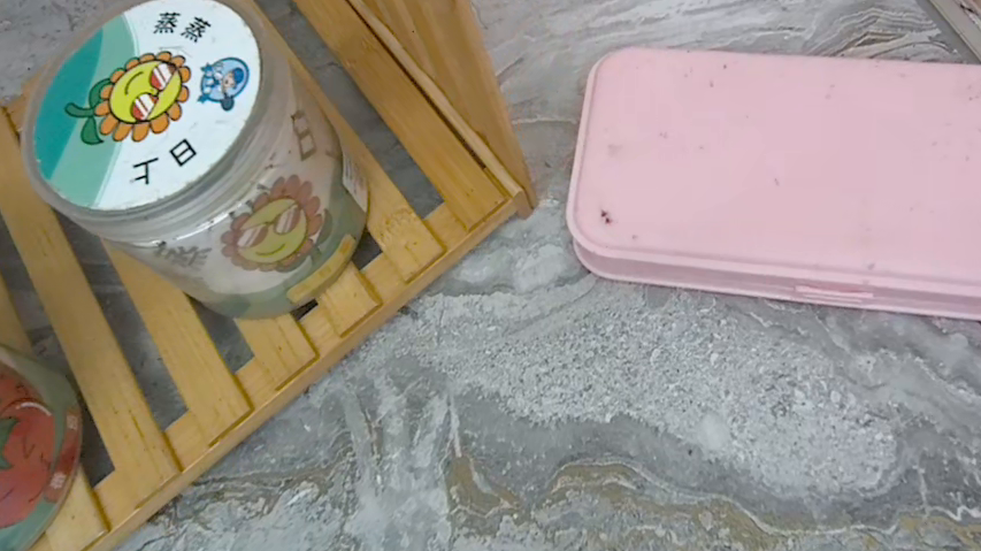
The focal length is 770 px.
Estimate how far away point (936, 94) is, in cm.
29.4
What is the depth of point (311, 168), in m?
0.270
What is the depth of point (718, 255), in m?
0.284
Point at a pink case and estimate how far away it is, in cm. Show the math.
Location: (855, 182)
Edges: (855, 307), (875, 60)
Size in the image = sqrt((875 - 855)^2 + (307 - 60)^2) = 248 px
Actual size ≈ 9.1 cm
Depth = focal length * actual size / size in the image = 770 * 9.1 / 248 = 28.3 cm
